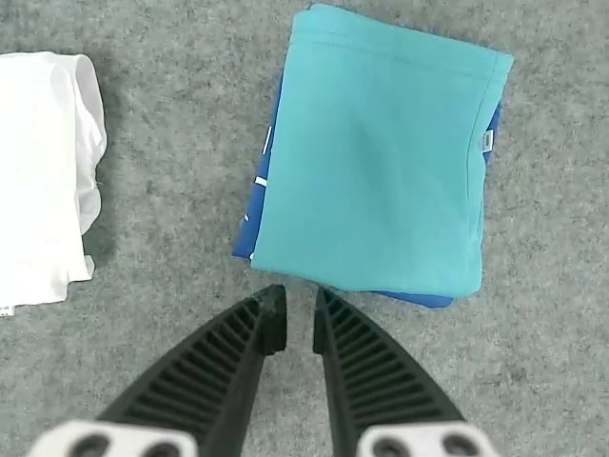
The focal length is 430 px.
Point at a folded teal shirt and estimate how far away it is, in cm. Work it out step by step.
Location: (381, 152)
Endpoints: (351, 290), (418, 31)
Apparent size = √((418 - 351)² + (290 - 31)²) = 268 px
Actual size ≈ 16.8 cm
Distance from the camera = focal length × actual size / apparent size = 430 × 16.8 / 268 = 27.0 cm
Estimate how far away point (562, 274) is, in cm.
34.3
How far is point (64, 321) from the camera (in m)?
0.272
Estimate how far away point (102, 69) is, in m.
0.278
